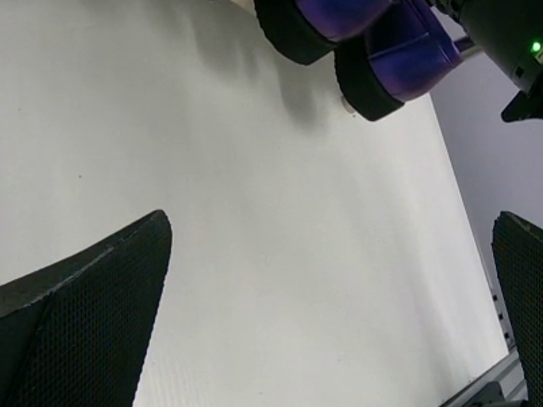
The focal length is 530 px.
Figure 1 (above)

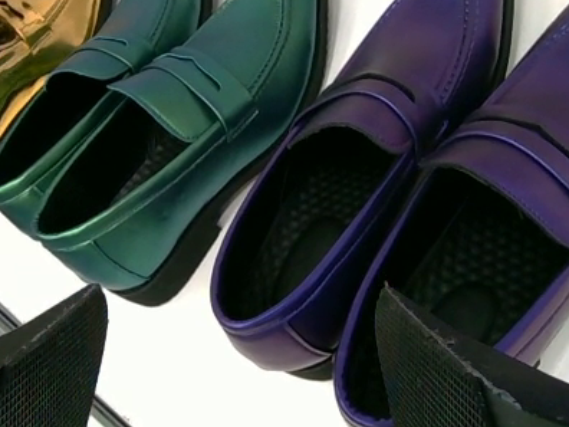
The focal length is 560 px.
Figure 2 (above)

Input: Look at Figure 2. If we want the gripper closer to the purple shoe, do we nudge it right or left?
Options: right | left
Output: right
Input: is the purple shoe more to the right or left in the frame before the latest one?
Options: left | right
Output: right
